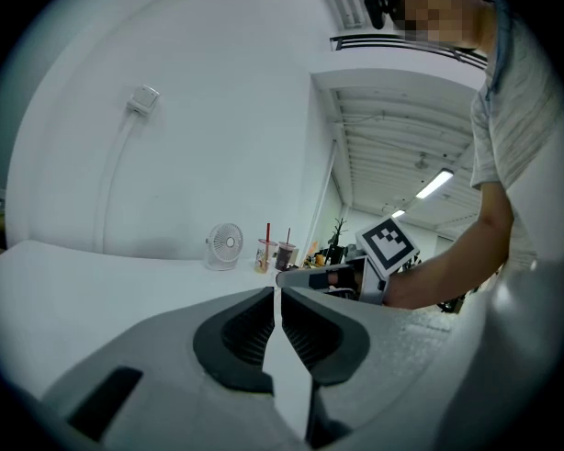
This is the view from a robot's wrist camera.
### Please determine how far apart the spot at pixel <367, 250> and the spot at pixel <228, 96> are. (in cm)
77.0

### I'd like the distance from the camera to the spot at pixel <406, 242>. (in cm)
13.9

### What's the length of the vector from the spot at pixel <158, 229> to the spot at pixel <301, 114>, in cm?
128.7

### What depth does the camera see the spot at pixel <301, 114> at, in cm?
98.0

